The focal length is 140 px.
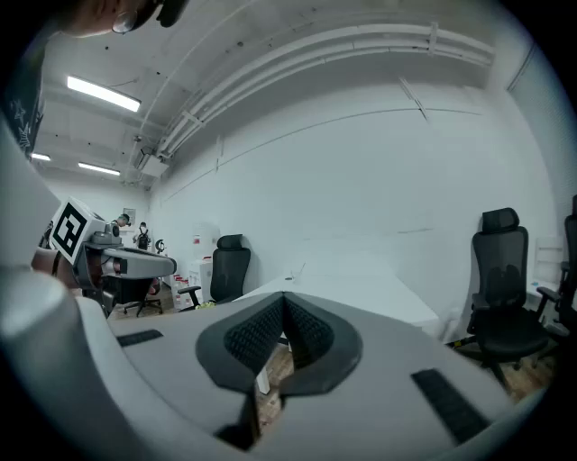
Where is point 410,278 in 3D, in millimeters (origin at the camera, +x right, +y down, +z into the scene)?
(912, 383, 768)

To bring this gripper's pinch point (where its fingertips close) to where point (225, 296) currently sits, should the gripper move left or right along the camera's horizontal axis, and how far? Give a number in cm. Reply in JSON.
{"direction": "left", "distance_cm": 61.8}

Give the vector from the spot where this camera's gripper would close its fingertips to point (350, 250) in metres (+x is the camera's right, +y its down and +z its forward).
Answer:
(0.494, 0.131, 0.884)

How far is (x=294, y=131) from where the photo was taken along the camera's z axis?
128.7 cm

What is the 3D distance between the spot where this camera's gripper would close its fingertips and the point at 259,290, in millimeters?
823

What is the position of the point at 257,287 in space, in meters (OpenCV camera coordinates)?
(-0.311, 0.634, 1.335)

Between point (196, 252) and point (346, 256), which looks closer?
point (346, 256)

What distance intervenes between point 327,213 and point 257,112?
69.82 inches

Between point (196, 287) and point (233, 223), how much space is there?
0.81 metres

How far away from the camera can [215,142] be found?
6.345ft

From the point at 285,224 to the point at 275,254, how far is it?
0.30 meters

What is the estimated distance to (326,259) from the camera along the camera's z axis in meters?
1.06

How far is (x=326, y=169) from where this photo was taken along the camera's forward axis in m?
1.12

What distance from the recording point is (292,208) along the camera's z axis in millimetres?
1231

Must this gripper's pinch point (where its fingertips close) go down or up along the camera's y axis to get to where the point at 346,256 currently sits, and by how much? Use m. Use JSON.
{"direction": "down", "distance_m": 0.174}

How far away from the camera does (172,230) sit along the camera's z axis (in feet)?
7.87

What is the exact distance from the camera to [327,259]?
3.475ft

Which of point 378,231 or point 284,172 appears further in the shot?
point 284,172

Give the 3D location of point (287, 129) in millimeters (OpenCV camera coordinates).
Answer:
(-1, -1093, 1328)

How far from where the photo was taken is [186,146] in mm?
2567

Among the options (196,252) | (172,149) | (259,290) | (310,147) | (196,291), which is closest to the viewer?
(259,290)

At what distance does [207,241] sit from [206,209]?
586 millimetres

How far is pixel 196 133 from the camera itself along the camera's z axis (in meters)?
2.38

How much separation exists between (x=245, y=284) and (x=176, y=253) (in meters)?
1.95

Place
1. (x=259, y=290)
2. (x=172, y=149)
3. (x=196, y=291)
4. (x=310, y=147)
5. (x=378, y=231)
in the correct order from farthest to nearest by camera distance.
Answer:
(x=172, y=149)
(x=196, y=291)
(x=310, y=147)
(x=378, y=231)
(x=259, y=290)

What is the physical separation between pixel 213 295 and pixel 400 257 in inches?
71.23

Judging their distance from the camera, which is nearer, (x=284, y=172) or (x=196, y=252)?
(x=284, y=172)
